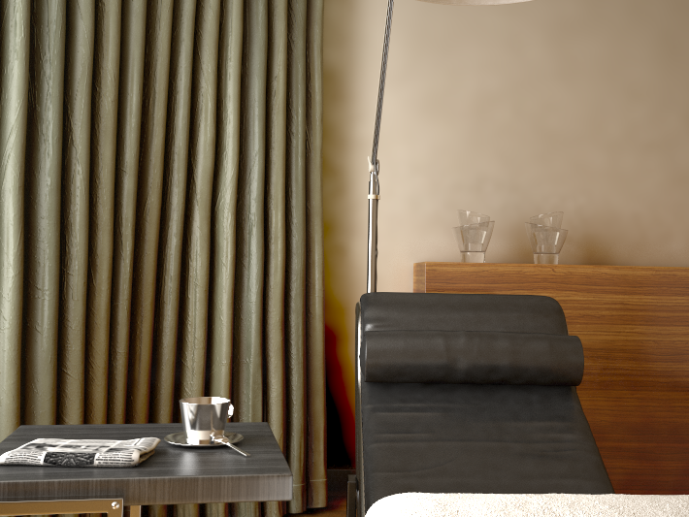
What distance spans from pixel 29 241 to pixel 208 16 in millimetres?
966

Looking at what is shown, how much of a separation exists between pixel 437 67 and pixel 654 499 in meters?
2.36

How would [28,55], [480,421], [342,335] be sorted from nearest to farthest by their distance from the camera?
[480,421]
[28,55]
[342,335]

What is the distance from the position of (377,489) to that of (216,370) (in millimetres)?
1081

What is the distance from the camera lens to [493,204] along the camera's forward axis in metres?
3.38

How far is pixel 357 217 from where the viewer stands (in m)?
3.37

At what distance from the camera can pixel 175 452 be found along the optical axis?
1571 mm

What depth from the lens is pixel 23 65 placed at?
7.54 feet

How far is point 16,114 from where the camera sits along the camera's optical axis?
7.52ft

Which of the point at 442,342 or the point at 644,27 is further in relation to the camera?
the point at 644,27

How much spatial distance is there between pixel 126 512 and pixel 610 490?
1.48 metres

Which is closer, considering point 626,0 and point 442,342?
point 442,342

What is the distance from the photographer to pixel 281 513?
2949 millimetres

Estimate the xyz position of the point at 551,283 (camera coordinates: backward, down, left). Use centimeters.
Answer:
(-293, 9, -71)

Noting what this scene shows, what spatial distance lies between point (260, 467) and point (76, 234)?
1.23m

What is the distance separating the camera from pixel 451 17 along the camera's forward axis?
3.39 m

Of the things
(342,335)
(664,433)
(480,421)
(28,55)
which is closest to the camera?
(480,421)

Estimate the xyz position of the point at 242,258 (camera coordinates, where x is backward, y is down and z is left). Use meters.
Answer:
(-2.94, 0.00, 0.35)

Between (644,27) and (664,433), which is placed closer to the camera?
(664,433)

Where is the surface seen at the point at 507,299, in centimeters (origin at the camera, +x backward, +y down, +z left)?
(-241, 11, -46)

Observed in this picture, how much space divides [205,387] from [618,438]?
4.64ft

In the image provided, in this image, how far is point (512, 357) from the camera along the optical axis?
2.16 metres

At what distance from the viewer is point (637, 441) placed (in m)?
2.93
